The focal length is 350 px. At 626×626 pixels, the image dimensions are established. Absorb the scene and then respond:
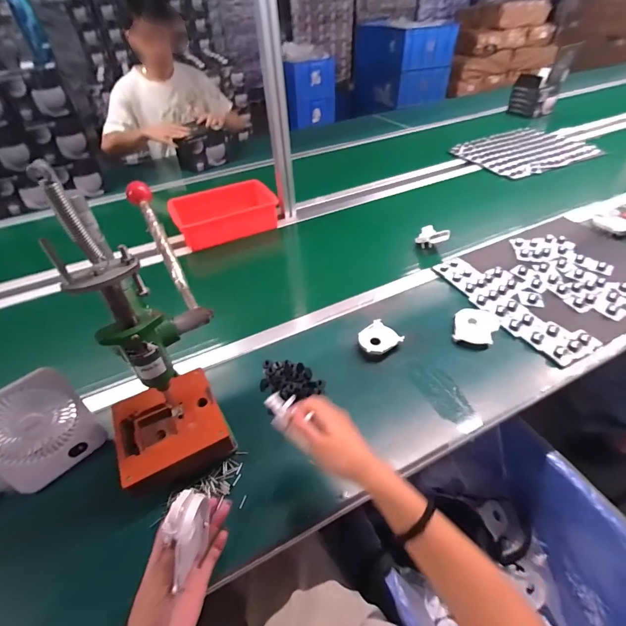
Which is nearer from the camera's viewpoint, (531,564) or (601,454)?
(531,564)

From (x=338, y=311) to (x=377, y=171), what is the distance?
1.263 metres

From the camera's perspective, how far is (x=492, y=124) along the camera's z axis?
1801 mm

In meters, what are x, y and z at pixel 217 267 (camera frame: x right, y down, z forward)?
(-0.293, -0.139, 1.089)

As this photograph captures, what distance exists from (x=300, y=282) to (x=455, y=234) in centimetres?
62.1

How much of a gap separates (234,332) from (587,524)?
40.76 inches

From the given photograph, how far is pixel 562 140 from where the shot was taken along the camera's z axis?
143.1 cm

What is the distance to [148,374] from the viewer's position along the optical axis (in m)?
0.446

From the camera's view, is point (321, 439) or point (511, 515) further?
point (511, 515)

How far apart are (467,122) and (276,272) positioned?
1.365 metres

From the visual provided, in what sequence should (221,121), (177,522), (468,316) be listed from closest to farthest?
(177,522)
(468,316)
(221,121)

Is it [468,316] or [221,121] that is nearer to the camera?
[468,316]

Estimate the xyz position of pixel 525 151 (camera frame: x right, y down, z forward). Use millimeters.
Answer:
(820, -621, 1364)

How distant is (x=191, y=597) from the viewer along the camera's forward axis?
14.76 inches

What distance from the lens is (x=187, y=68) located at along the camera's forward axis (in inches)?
58.85

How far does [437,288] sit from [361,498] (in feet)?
1.687

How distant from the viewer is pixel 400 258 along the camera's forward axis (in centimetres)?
141.7

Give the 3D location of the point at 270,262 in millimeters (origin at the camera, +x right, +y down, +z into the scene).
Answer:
(-144, -171, 1205)

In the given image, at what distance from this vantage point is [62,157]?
1244 millimetres

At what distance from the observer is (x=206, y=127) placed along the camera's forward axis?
4.670 ft

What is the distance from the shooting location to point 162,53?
56.96 inches

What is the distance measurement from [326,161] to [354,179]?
22.2 centimetres

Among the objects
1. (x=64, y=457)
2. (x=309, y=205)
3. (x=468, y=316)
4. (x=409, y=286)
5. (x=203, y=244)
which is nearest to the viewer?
(x=64, y=457)
